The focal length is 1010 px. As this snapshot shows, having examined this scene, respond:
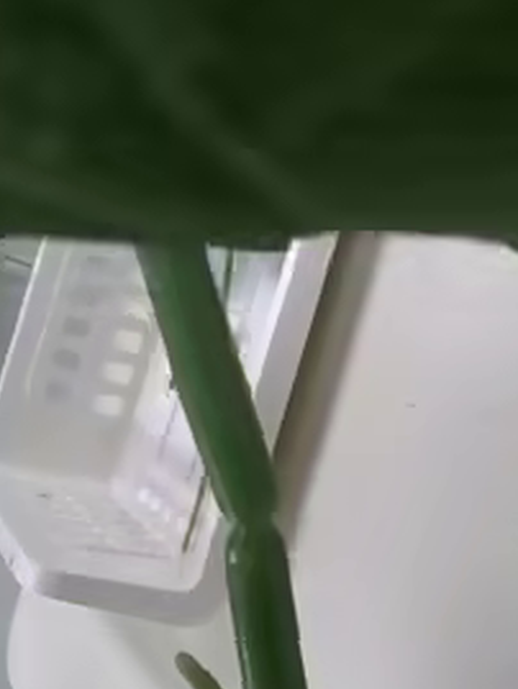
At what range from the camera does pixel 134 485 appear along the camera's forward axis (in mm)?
728

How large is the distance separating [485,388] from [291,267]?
0.14 metres

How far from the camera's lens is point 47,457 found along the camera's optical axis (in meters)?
0.75

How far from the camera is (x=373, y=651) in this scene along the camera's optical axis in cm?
45.1

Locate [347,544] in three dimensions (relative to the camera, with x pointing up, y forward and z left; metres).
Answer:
(-0.097, 0.493, -0.043)

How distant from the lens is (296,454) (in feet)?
1.84

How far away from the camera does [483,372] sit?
0.43 meters

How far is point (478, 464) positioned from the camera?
1.382 feet

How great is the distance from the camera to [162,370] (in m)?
0.75

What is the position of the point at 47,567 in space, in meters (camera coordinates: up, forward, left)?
(-0.114, 0.524, 0.108)

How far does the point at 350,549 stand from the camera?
489 mm
